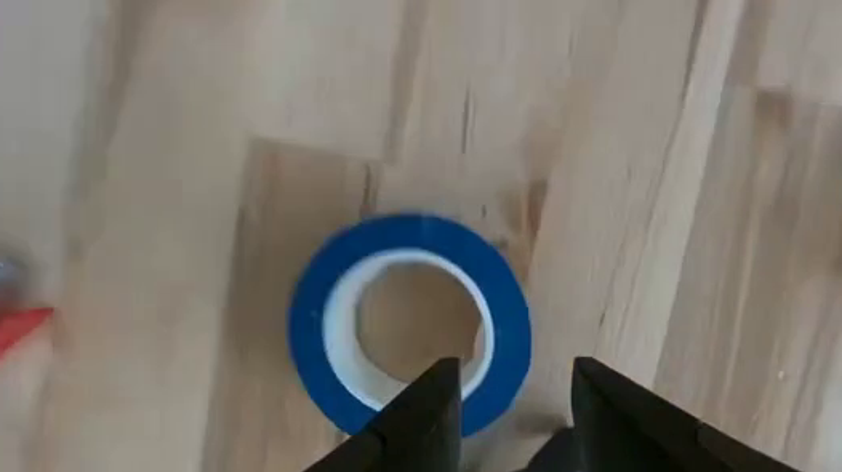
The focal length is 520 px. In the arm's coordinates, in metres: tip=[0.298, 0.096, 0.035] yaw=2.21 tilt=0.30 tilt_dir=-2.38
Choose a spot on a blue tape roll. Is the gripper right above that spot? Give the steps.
Blue tape roll: pixel (423, 239)
Where the gripper would land: (518, 357)
Offset right in the picture ≈ -0.024 m
Offset up in the picture ≈ 0.029 m
Picture right, in the arm's axes = (cos(yaw), sin(yaw)) = (cos(2.21), sin(2.21)) = (-0.597, 0.803)
Picture up, in the arm's axes = (-sin(yaw), cos(yaw)) = (-0.803, -0.597)
Move = offset right × picture right + offset up × picture up = -0.024 × (-0.597, 0.803) + 0.029 × (-0.803, -0.597) = (-0.009, -0.037) m
Goal = tip + move = (0.298, 0.096) + (-0.009, -0.037) = (0.289, 0.059) m
Length of the move = √((-0.009)² + (-0.037)²) = 0.038 m
Lined up (within 0.02 m)? 0.038 ≥ 0.02, so no
